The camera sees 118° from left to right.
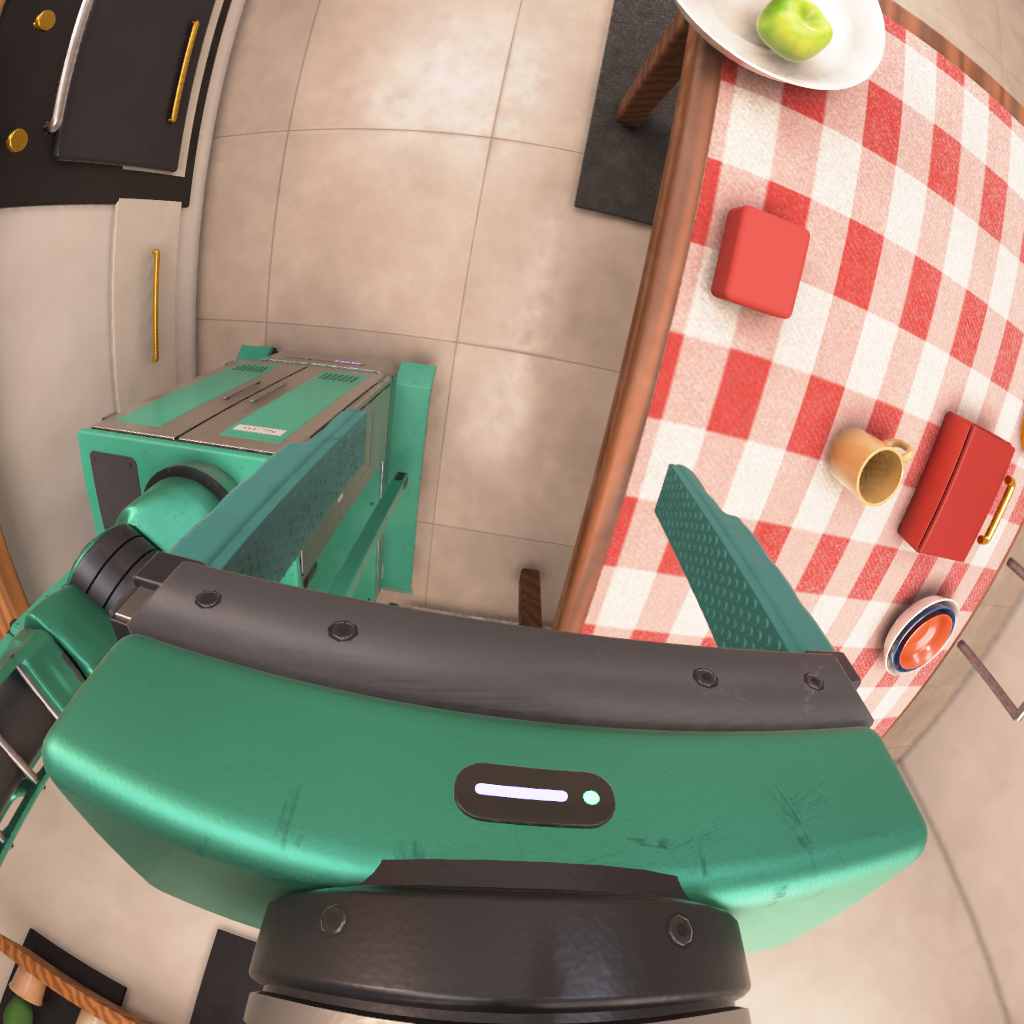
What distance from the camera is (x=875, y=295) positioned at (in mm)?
436

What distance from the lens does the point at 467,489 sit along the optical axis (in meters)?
1.432

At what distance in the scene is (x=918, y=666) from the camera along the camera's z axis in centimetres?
64.4

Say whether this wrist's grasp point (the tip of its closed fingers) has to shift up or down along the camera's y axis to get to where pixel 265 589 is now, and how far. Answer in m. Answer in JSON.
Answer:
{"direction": "down", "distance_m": 0.034}

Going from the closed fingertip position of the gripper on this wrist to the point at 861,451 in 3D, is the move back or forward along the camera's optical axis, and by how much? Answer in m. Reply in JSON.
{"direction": "forward", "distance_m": 0.260}

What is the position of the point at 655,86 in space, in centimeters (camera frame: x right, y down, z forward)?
(27.3, -80.8, 67.0)

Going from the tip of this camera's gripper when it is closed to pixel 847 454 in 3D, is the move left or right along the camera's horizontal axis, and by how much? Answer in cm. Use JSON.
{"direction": "right", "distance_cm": 39.2}

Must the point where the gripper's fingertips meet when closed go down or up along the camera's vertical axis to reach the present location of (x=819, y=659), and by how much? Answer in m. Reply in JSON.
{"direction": "down", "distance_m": 0.050}

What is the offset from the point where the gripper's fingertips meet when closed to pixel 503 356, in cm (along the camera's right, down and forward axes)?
(-2.4, -38.4, 104.3)

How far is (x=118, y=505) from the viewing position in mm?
594

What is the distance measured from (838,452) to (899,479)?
0.086 meters

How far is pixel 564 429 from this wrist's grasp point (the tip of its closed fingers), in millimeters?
1160

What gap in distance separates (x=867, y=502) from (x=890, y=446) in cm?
7.2

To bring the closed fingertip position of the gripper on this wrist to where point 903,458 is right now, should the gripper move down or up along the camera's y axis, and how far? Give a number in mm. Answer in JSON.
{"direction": "up", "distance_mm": 42}

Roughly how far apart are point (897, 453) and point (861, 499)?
71 mm

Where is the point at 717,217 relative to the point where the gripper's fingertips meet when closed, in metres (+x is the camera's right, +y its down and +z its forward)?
(0.209, -0.281, 0.209)

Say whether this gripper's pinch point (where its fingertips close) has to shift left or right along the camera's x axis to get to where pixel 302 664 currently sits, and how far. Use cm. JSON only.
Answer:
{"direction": "left", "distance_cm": 3.1}

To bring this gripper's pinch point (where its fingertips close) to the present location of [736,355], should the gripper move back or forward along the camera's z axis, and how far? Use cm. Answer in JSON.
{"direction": "forward", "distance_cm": 27.7}

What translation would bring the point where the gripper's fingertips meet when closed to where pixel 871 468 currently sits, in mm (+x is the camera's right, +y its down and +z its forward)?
(457, -34, 310)

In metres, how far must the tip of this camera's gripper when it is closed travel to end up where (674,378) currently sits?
0.362
